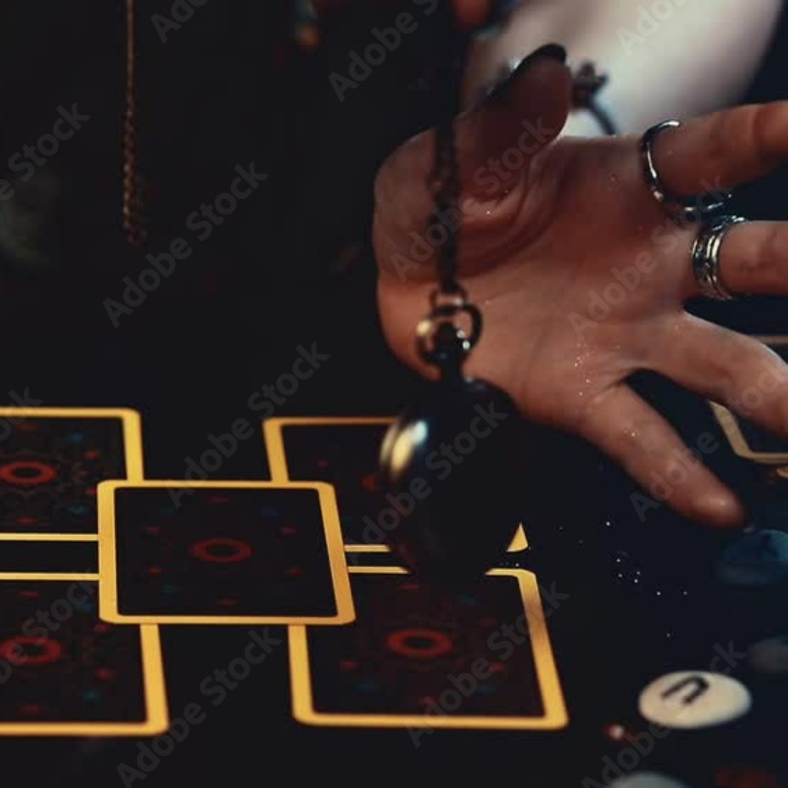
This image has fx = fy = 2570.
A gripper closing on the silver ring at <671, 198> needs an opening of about 0.02 meters.
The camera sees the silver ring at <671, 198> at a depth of 0.63 meters.
